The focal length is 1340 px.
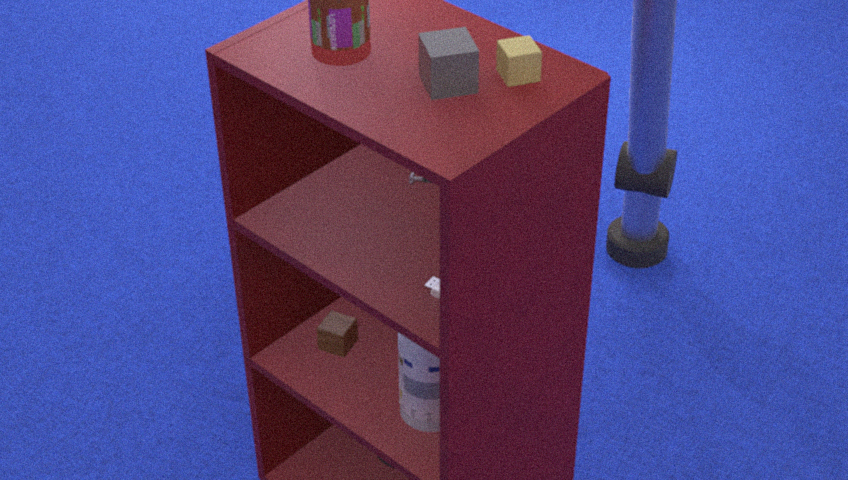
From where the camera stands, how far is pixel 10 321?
67.48 inches

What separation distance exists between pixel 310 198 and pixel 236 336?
446mm

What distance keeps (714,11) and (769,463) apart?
104.9cm

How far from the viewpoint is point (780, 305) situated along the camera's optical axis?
5.669ft

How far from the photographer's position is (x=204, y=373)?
1.64m

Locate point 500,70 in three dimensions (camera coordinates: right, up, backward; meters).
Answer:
(0.064, 0.142, -1.120)

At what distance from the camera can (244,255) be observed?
1.30 metres

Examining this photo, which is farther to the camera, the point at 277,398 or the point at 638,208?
the point at 638,208

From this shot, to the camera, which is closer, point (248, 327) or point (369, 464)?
point (248, 327)

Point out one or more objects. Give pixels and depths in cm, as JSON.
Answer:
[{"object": "cube", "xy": [448, 63], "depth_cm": 107.8}]

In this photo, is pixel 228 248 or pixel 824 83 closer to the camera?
pixel 228 248

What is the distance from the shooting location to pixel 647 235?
69.76 inches

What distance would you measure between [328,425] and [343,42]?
0.57m

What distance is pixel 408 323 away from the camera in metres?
1.15

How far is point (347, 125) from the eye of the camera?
1.07m

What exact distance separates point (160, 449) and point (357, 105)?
2.041 feet

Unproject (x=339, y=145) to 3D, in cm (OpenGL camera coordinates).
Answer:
(-8.4, 9.4, -134.0)

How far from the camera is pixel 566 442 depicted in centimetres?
138.0
